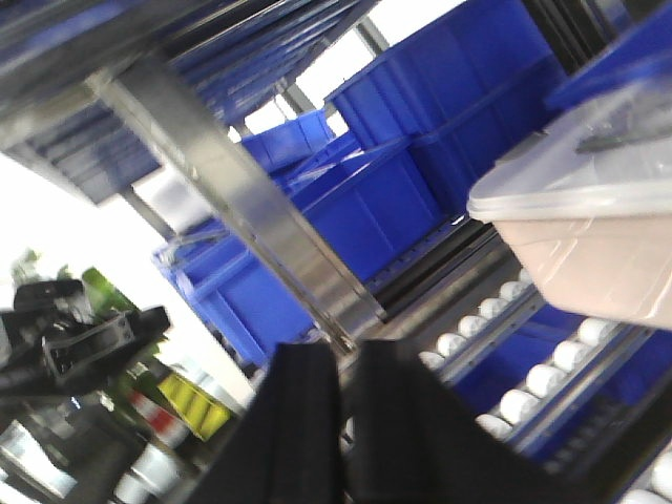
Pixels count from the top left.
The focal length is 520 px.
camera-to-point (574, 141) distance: 18 inches
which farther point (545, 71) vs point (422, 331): Point (545, 71)
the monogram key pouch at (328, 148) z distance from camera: Monogram key pouch not visible
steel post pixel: (243, 201)
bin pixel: (599, 242)
